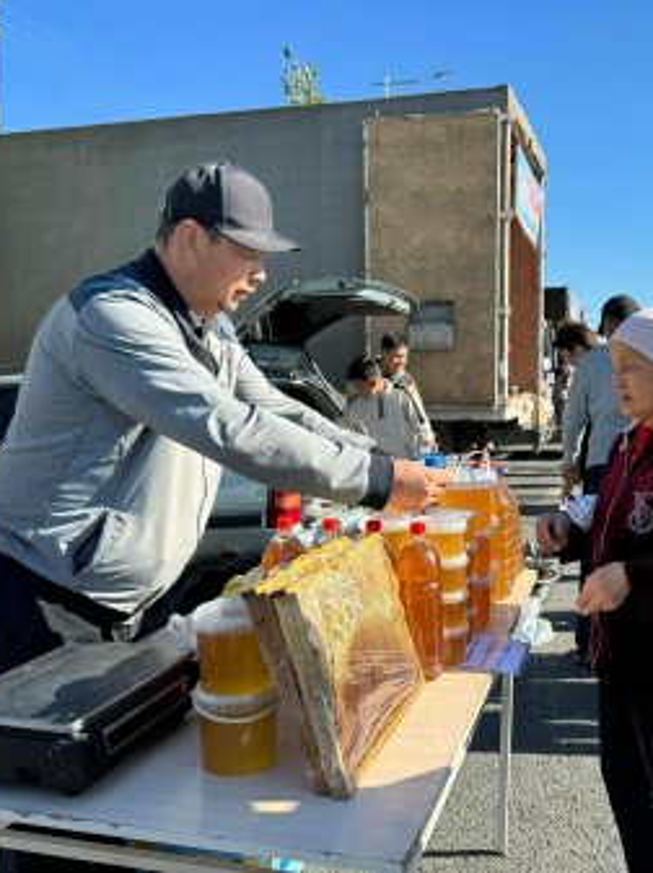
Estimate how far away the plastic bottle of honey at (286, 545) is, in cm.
205.9
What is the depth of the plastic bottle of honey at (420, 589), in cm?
198.9
